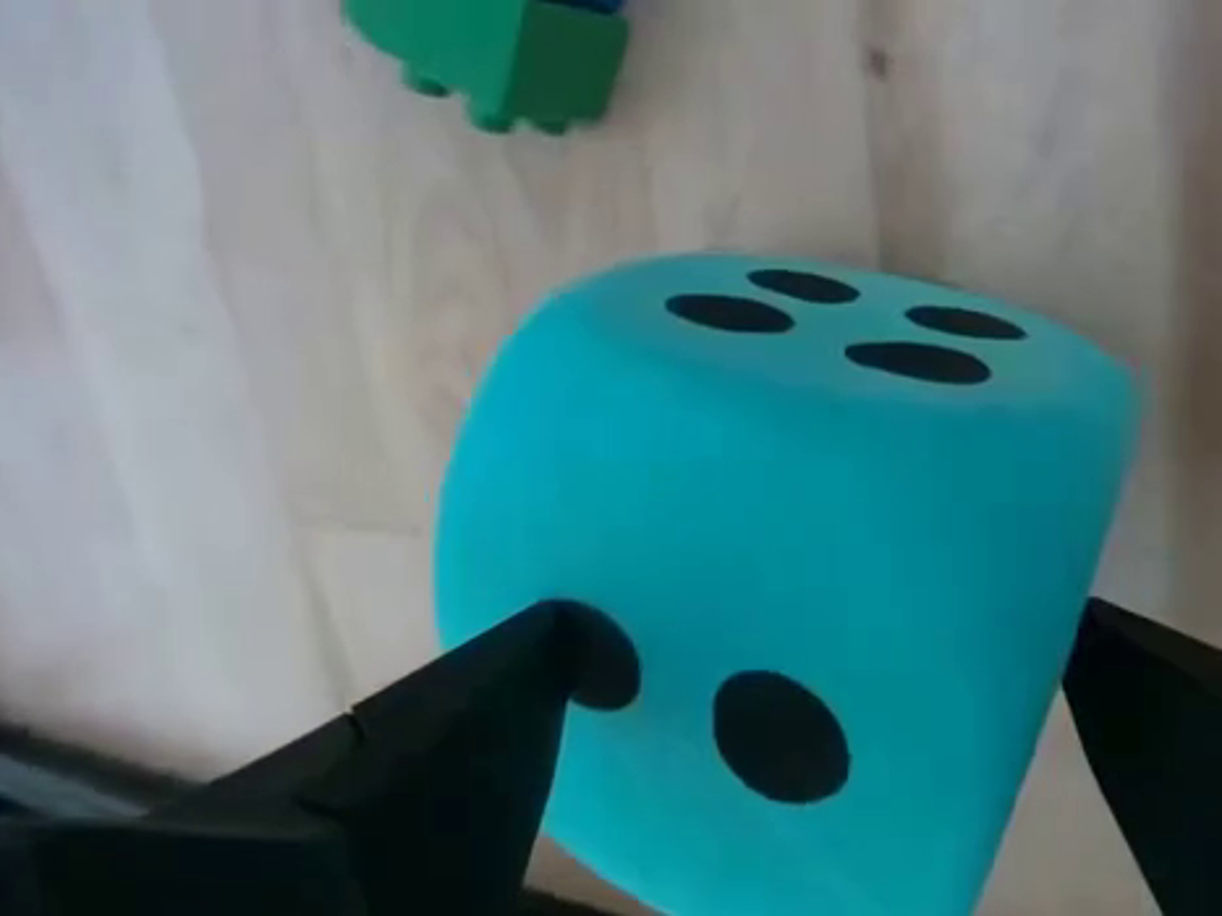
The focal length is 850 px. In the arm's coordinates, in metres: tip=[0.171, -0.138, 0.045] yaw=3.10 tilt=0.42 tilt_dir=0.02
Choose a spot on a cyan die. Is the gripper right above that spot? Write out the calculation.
Cyan die: pixel (786, 535)
Where the gripper would land: (807, 628)
Error right in the picture ≈ 0.003 m
Error up in the picture ≈ 0.022 m
Picture right, in the arm's axes = (cos(yaw), sin(yaw)) = (cos(3.10), sin(3.10)) = (-0.999, 0.042)
Picture up, in the arm's axes = (-sin(yaw), cos(yaw)) = (-0.042, -0.999)
Move = error right × picture right + error up × picture up = 0.003 × (-0.999, 0.042) + 0.022 × (-0.042, -0.999) = (-0.004, -0.022) m
Goal = tip + move = (0.171, -0.138) + (-0.004, -0.022) = (0.167, -0.160) m
Length of the move = √((-0.004)² + (-0.022)²) = 0.022 m
Lined up (within 0.02 m)? 0.022 ≥ 0.02, so no
